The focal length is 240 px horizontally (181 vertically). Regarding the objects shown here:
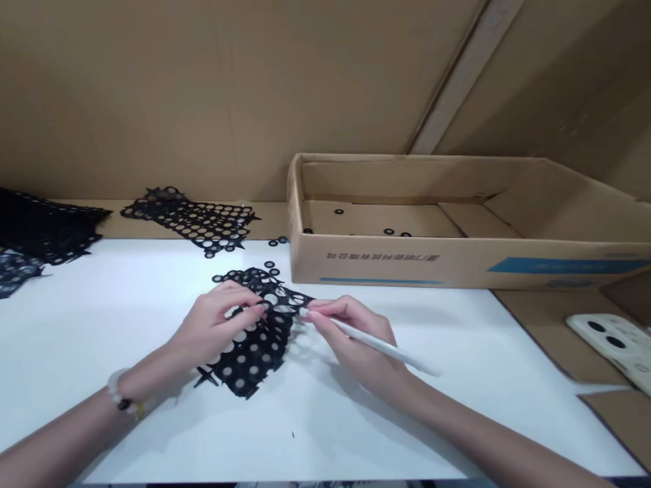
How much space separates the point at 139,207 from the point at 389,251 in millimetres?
525

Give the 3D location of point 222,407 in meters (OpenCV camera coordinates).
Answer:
(-0.112, 0.235, 0.248)

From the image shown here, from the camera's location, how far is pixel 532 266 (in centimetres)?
37.4

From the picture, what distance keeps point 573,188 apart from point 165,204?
2.523 feet

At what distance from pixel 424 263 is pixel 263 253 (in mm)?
262

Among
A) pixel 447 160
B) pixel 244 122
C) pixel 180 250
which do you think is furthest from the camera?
pixel 447 160

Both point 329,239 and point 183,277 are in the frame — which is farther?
point 183,277

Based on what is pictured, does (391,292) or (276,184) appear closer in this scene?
(391,292)

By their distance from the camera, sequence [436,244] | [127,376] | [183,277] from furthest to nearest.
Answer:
[183,277] > [436,244] > [127,376]

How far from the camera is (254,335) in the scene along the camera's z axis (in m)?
0.312

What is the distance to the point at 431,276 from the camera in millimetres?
391

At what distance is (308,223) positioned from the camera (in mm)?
511

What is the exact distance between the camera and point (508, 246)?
0.343 meters

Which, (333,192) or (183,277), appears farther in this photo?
(333,192)

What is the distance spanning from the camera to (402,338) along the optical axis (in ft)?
1.220

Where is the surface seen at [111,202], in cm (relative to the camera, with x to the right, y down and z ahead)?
(-51.1, -13.3, 48.6)

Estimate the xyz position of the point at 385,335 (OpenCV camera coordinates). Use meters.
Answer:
(0.051, 0.109, 0.234)

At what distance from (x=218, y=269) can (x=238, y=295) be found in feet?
0.585

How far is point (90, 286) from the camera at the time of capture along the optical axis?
31.8cm

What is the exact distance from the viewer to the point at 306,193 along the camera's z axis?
0.551 m

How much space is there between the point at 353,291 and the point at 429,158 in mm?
381

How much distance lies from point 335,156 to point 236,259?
32.9 cm

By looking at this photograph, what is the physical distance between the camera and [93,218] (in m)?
0.398
